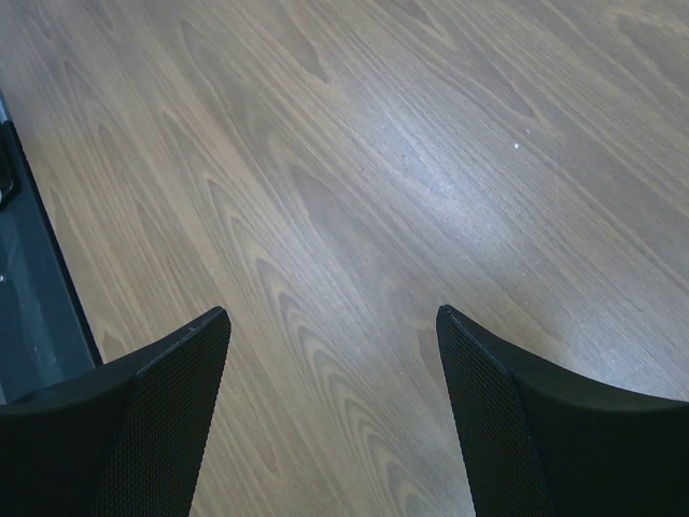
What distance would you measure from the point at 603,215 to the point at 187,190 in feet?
1.049

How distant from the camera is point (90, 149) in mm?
441

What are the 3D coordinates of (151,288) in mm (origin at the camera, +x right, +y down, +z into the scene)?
(-175, 24, 375)

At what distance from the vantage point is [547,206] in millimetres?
251

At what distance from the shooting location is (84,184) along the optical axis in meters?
0.437

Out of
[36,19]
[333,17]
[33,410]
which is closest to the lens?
[33,410]

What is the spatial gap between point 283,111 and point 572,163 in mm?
217

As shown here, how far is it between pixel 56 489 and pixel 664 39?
328 mm

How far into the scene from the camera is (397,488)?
0.859 feet

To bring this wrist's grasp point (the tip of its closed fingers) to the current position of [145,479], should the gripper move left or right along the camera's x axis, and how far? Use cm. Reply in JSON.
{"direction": "left", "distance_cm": 3.7}

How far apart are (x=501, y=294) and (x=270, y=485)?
0.207 metres

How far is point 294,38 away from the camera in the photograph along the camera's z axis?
351mm

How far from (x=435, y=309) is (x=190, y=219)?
227 mm

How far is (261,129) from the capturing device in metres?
0.350

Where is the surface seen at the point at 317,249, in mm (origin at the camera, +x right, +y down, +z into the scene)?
(-22, -8, 311)

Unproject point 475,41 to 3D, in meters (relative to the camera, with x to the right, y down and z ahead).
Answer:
(0.087, -0.149, 0.285)

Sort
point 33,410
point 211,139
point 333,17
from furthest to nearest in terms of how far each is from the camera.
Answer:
point 211,139 → point 333,17 → point 33,410

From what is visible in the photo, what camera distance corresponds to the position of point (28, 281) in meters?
0.451

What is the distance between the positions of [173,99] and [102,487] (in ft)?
1.308

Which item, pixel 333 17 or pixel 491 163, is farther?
pixel 333 17

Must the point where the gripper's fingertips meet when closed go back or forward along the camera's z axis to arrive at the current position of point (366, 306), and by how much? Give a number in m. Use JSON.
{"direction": "forward", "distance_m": 0.139}

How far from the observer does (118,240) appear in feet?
1.318

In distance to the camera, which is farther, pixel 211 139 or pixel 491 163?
pixel 211 139

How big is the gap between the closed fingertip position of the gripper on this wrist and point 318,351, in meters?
0.156

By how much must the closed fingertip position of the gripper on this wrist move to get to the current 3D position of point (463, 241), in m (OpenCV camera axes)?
(0.080, -0.032, 0.119)

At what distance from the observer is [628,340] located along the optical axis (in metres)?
0.224
